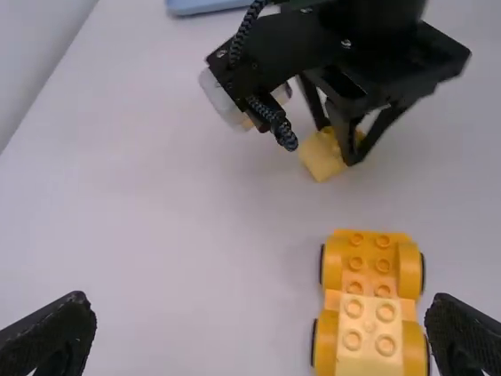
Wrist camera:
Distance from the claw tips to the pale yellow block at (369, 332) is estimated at eleven centimetres.
